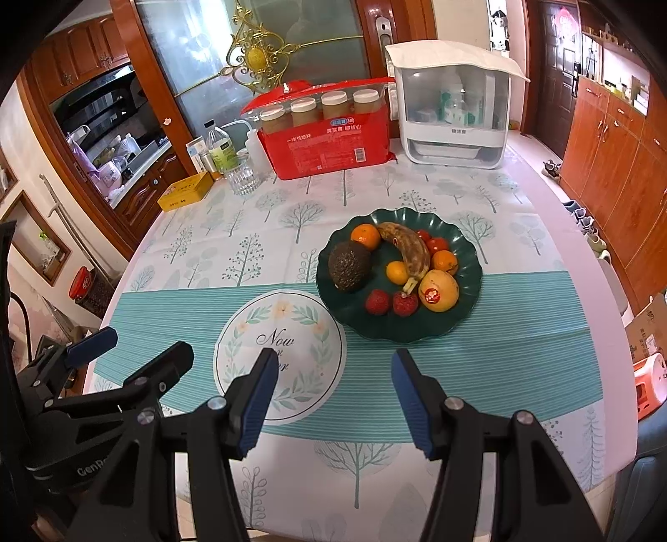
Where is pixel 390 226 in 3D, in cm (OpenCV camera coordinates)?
(8.5, -9.2, 37.1)

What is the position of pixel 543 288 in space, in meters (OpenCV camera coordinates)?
(0.331, 0.003, 0.302)

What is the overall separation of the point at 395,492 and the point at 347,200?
50.1 centimetres

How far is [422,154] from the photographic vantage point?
52.2 cm

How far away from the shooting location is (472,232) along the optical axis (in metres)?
0.391

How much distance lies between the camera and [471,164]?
0.495m

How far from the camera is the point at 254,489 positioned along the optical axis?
23.3 cm

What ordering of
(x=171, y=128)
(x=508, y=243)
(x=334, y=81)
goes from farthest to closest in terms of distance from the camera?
(x=171, y=128) → (x=334, y=81) → (x=508, y=243)

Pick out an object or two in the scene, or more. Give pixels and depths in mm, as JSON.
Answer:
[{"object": "dark green scalloped plate", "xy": [466, 242], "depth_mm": 350}, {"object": "dark avocado", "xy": [348, 265], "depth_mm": 334}, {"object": "spotted banana", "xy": [411, 250], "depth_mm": 315}, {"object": "tablecloth", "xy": [520, 334], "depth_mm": 278}, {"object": "yellow stickered fruit", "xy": [438, 291], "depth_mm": 287}]

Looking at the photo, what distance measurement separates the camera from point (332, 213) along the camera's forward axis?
0.483 metres

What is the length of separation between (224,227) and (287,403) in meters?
0.423

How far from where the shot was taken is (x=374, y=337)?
300 mm

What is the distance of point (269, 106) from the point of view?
16.85 inches

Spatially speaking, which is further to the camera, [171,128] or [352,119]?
[171,128]

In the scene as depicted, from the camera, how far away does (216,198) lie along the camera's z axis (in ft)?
2.074

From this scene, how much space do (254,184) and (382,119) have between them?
1.178 ft

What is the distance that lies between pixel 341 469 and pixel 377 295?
0.724 ft

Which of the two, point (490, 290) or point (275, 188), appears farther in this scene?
point (275, 188)
